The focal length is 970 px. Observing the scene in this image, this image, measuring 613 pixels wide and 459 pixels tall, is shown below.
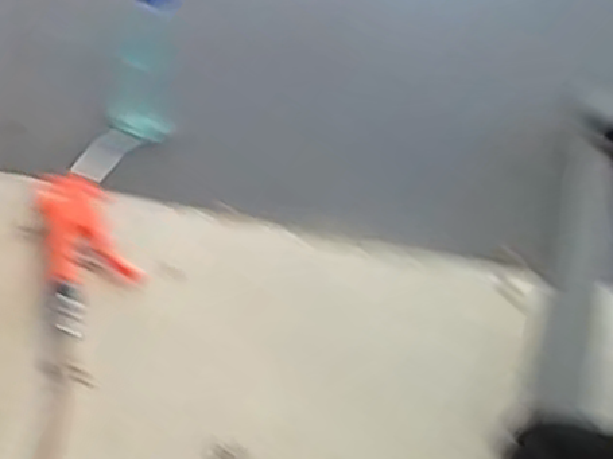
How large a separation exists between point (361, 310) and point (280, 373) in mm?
107

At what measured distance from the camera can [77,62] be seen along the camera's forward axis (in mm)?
1086

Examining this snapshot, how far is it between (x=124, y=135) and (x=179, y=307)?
0.245 metres

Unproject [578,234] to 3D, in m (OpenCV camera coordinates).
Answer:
(0.274, 0.006, 1.055)

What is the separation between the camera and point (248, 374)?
2.804ft

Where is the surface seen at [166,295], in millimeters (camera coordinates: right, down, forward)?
(-131, 62, 904)

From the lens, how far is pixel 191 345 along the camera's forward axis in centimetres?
87.0

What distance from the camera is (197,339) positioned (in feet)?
2.867

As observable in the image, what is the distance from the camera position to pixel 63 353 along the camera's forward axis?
84.9cm

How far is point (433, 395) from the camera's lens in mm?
863

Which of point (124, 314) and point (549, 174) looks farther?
point (549, 174)

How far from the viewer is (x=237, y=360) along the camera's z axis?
86.5 centimetres

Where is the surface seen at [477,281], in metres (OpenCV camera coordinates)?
(0.165, 0.052, 0.996)

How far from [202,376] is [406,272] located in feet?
0.798

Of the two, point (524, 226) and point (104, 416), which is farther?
point (524, 226)

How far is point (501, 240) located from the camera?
1.087 metres

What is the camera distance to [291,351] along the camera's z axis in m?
0.873

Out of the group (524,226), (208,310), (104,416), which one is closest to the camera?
(104,416)

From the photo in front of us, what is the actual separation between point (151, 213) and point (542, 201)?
0.424 m

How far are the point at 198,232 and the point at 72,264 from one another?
0.140 m

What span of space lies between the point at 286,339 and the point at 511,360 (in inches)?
8.28

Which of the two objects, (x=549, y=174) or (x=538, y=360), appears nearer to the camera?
(x=538, y=360)

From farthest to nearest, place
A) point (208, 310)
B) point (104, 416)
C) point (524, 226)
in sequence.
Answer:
point (524, 226) → point (208, 310) → point (104, 416)
